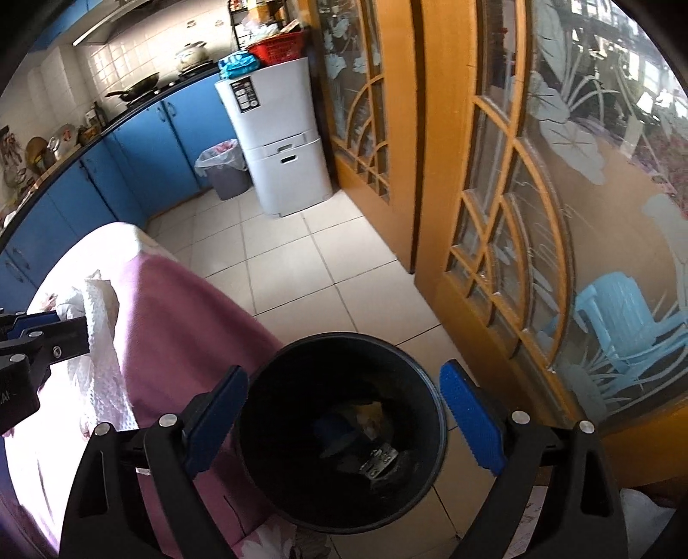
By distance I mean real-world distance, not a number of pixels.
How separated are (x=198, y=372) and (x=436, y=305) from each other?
0.66 m

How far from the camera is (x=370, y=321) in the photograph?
81.6 cm

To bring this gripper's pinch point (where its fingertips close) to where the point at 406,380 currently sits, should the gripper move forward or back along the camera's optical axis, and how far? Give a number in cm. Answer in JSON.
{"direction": "forward", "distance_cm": 15.5}

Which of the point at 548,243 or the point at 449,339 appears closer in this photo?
the point at 548,243

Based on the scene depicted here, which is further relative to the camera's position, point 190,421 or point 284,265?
point 284,265

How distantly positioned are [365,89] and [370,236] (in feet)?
1.87

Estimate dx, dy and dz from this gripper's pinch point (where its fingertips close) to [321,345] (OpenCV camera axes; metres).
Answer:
(-0.025, 0.023, 0.163)

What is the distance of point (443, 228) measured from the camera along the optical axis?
1.852 ft

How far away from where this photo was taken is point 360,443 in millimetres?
400

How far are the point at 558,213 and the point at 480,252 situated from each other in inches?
8.13

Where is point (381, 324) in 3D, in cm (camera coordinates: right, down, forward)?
(11.6, 10.0, 80.5)

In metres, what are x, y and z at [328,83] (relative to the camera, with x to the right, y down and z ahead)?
(-0.059, -0.815, 0.803)

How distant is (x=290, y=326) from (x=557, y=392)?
0.76m

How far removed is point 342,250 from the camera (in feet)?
3.30

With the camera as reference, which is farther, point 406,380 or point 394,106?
point 394,106

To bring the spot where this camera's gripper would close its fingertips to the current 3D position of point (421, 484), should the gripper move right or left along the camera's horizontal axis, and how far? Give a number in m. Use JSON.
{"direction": "right", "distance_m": 0.078}

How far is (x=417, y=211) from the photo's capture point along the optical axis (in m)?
0.67

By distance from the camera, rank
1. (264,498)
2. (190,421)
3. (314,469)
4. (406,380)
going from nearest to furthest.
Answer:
(190,421), (264,498), (406,380), (314,469)

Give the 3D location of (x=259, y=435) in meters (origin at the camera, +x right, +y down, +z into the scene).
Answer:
(-0.101, 0.174, 0.276)

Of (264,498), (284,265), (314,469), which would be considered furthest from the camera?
(284,265)

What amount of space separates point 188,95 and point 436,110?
142.2cm

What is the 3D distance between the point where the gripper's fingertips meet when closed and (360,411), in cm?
33.8

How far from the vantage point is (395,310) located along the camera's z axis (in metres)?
0.83

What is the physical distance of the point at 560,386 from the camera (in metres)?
0.34

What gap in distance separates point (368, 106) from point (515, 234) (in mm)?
566

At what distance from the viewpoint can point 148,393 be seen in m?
0.15

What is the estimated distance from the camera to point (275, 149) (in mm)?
944
